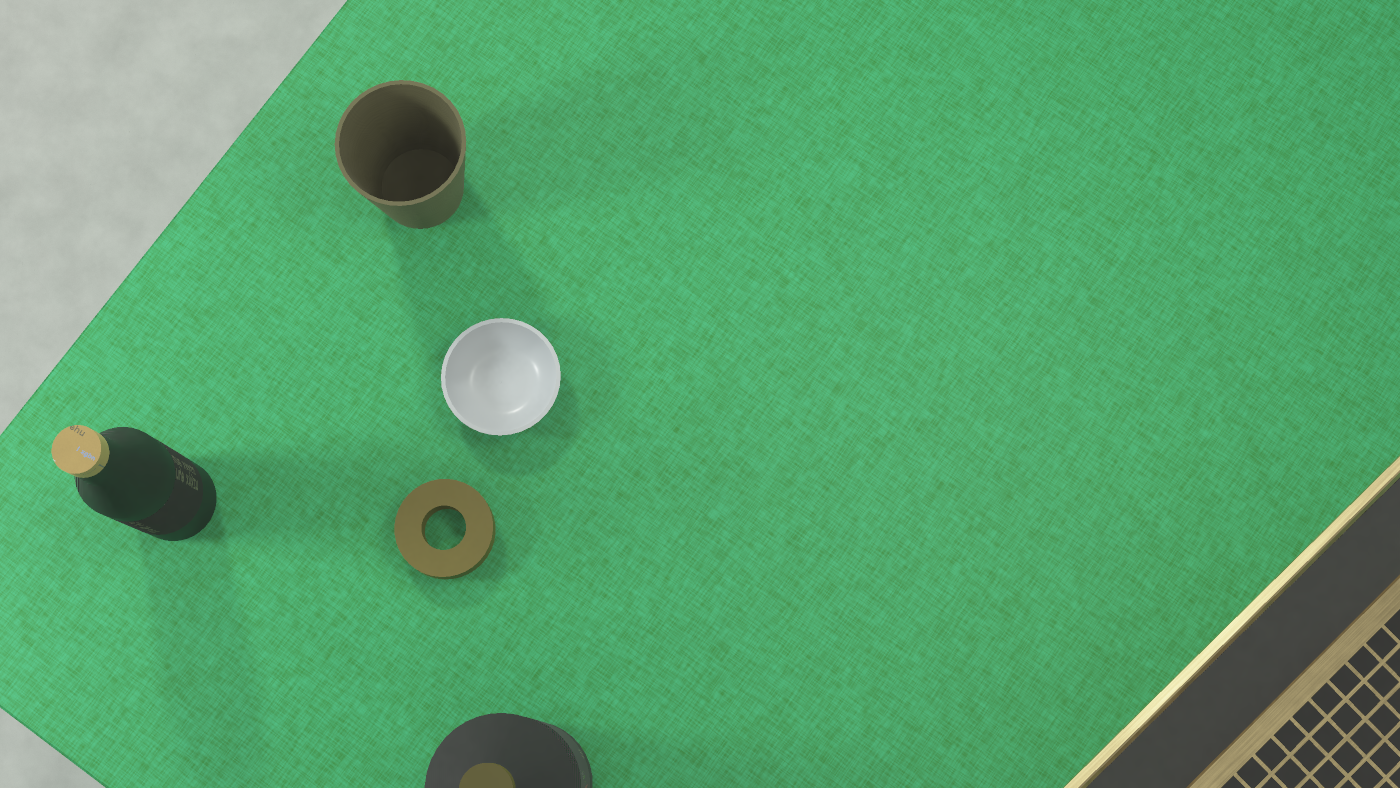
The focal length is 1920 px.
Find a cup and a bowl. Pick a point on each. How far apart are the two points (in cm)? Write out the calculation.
Cup: pixel (404, 152), depth: about 144.2 cm
Bowl: pixel (500, 376), depth: about 141.1 cm
Gap across the image: about 18.4 cm
Depth gap = 144.2 - 141.1 = 3.1 cm
Distance = sqrt(gap across the image^2 + depth gap^2) = sqrt(18.4^2 + 3.1^2) = 18.7 cm
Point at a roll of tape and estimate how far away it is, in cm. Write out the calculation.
Position in the image: (418, 518)
Opposite edges: (409, 493), (480, 564)
Size in pixels = sqrt((480 - 409)^2 + (564 - 493)^2) = 100 px
Physical size: about 7.3 cm
Distance = focal length * physical size / size in pixels = 1920 * 7.3 / 100 = 140.2 cm
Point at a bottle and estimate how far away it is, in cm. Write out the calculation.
Position in the image: (137, 480)
Opposite edges: (112, 518), (153, 438)
Size in pixels = sqrt((153 - 112)^2 + (518 - 438)^2) = 90 px
Physical size: about 5.8 cm
Distance = focal length * physical size / size in pixels = 1920 * 5.8 / 90 = 123.7 cm
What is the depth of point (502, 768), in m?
1.06
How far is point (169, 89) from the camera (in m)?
2.35
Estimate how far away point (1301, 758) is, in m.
1.35
